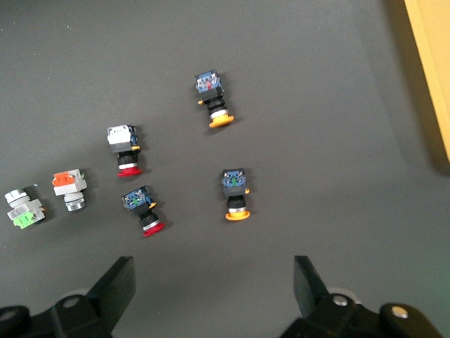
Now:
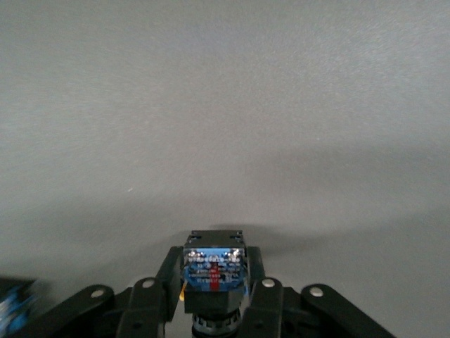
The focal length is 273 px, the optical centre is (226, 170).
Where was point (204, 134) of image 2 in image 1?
[191, 37]
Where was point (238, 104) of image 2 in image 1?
[202, 20]
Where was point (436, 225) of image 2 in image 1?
[304, 53]
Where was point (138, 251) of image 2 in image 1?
[174, 99]
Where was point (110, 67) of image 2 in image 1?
[145, 18]
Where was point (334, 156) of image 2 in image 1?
[249, 32]
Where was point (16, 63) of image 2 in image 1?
[105, 27]
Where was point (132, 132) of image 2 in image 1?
[160, 45]
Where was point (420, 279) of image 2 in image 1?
[304, 81]
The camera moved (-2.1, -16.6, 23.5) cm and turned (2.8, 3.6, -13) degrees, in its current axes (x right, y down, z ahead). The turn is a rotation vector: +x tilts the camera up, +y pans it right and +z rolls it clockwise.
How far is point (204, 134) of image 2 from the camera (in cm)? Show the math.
In image 1: (191, 37)
Lens distortion: small
Without the rotation = (191, 37) rotated by (-2.8, -3.6, 13) degrees = (204, 46)
Parallax in y = 46 - 134 = -88 px
Pixels from centre = 46 - 170 = -124 px
Depth = (focal length * move down - pixels from centre * move ahead) / parallax = (273 * (-16.6) - (-124) * 23.5) / (-88) = (-4531.8 - (-2914)) / (-88) = -1617.8 / (-88) = 18.4 cm
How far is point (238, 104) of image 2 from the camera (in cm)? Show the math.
In image 1: (202, 20)
Lens distortion: small
Without the rotation = (202, 20) rotated by (-2.8, -3.6, 13) degrees = (218, 33)
Parallax in y = 33 - 104 = -71 px
Pixels from centre = 33 - 170 = -137 px
Depth = (focal length * move down - pixels from centre * move ahead) / parallax = (273 * (-16.6) - (-137) * 23.5) / (-71) = (-4531.8 - (-3219.5)) / (-71) = -1312.3 / (-71) = 18.5 cm
